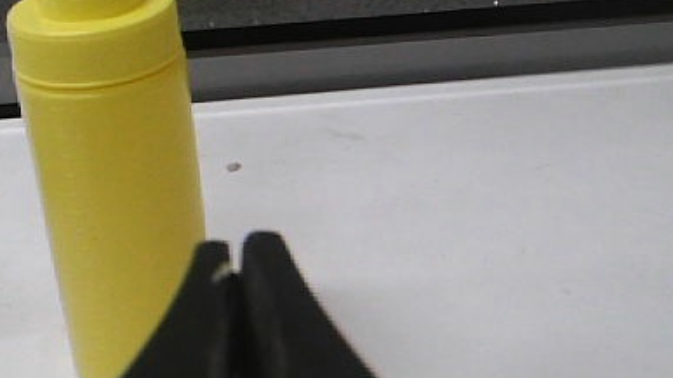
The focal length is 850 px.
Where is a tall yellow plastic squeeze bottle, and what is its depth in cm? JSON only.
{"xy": [98, 56], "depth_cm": 28.9}
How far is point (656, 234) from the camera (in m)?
0.42
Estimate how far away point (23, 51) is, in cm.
29.6
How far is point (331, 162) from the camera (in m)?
0.51
